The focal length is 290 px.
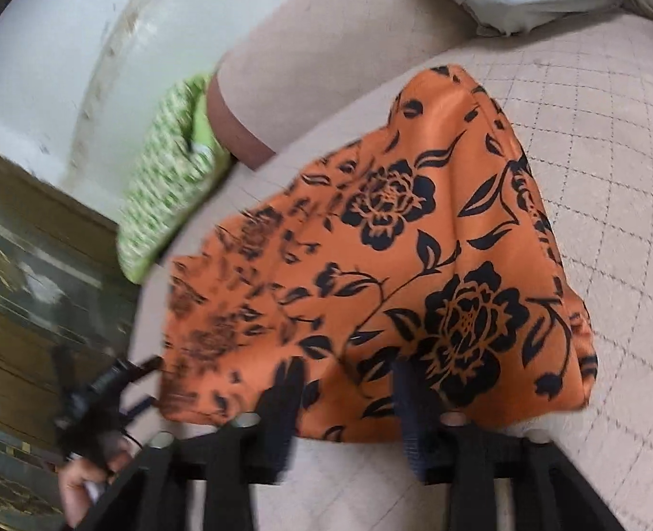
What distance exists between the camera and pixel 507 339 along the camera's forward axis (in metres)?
0.095

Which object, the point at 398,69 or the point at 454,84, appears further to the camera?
the point at 398,69

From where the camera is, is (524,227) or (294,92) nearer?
(524,227)

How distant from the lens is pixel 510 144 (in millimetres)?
130

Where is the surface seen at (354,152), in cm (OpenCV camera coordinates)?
(2.6, -10.7, 26.1)

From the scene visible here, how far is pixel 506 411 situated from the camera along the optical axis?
8.5cm

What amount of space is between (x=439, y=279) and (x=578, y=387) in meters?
0.087

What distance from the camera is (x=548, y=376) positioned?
75mm

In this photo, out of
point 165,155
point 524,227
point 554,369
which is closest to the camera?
point 554,369

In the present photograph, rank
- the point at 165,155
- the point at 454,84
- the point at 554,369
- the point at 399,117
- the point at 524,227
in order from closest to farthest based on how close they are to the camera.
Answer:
the point at 554,369 < the point at 524,227 < the point at 454,84 < the point at 399,117 < the point at 165,155

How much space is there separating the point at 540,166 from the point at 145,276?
88.0 centimetres

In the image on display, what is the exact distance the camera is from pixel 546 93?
0.521 ft

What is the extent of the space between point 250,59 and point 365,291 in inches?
18.42

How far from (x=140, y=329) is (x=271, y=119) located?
55.3 cm

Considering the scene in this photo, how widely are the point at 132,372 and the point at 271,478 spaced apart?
245 millimetres

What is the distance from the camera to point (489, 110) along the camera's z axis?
0.145m

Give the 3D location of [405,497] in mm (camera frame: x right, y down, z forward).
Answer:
(40, 121, 113)

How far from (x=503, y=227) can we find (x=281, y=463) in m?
0.129

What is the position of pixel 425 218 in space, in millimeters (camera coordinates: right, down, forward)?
(57, -27, 159)

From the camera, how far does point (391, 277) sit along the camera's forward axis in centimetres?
16.2

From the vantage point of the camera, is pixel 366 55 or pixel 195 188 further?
pixel 195 188

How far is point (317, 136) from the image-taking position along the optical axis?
39.7cm

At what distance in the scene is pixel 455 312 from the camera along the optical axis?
0.409 ft
